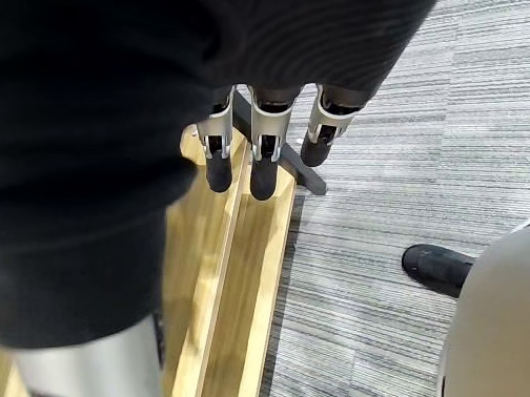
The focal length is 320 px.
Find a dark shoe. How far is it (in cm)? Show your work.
Pixel: (441, 269)
Edges: (428, 287), (442, 248)
Apparent size = √((442 - 428)² + (287 - 248)²) = 41 px
Real size ≈ 6.4 cm
Depth = focal length · real size / apparent size = 320 · 6.4 / 41 = 50.0 cm
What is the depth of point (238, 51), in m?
0.067
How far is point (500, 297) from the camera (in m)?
0.158
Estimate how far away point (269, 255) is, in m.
0.522
